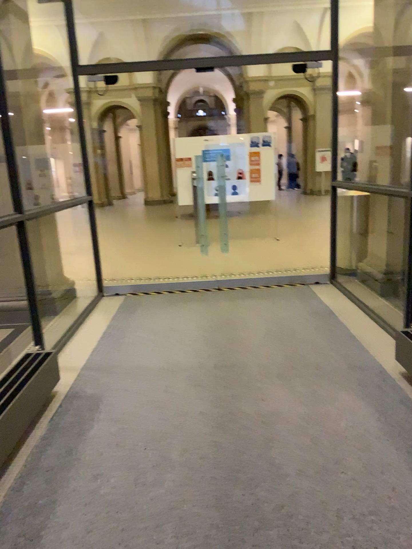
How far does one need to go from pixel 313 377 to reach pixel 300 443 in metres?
0.76

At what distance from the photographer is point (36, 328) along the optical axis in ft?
12.1

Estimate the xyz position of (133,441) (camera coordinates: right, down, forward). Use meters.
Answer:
(-0.38, 0.91, 2.38)

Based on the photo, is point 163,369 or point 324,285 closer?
point 163,369

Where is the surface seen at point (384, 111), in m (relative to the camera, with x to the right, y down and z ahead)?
(1.76, -1.55, 4.48)

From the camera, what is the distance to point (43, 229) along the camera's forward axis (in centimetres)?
480

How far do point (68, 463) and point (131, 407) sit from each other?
0.56m

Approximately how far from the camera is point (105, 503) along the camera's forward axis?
1949 mm

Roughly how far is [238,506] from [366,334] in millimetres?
2161

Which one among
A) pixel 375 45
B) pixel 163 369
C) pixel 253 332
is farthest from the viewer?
pixel 375 45

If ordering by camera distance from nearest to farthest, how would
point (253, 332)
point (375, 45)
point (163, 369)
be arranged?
point (163, 369)
point (253, 332)
point (375, 45)

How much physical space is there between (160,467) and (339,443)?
0.89 meters

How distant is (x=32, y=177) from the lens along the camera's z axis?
4.58 meters

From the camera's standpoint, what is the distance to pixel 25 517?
1887 mm

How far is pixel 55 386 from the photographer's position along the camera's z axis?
3.03 m

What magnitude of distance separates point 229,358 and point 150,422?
98 centimetres

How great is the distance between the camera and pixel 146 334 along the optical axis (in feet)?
12.9

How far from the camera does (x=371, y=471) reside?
206cm

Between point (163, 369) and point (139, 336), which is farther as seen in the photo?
point (139, 336)

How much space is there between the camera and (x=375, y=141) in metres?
4.59

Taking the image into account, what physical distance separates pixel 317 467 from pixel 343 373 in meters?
1.02

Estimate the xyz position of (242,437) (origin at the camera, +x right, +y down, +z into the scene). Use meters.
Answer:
(0.19, 0.88, 2.37)

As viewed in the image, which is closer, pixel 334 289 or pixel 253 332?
pixel 253 332
